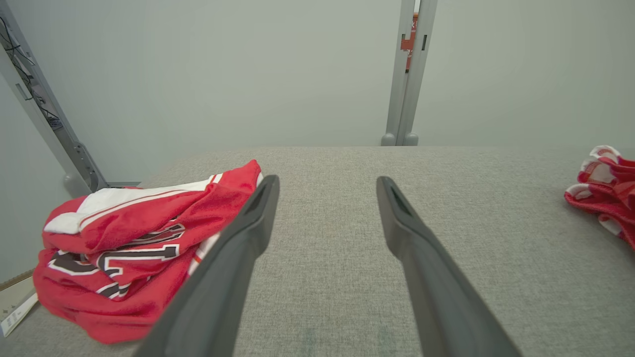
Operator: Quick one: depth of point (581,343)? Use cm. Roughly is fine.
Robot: 14 cm
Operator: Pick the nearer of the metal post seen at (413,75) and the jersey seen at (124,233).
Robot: The jersey
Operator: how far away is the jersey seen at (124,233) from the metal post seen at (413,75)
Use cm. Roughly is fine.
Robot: 67 cm
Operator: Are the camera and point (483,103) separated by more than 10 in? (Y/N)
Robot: Y
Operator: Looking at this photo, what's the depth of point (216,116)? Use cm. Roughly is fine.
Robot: 69 cm
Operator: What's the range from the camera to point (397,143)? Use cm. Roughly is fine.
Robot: 74 cm
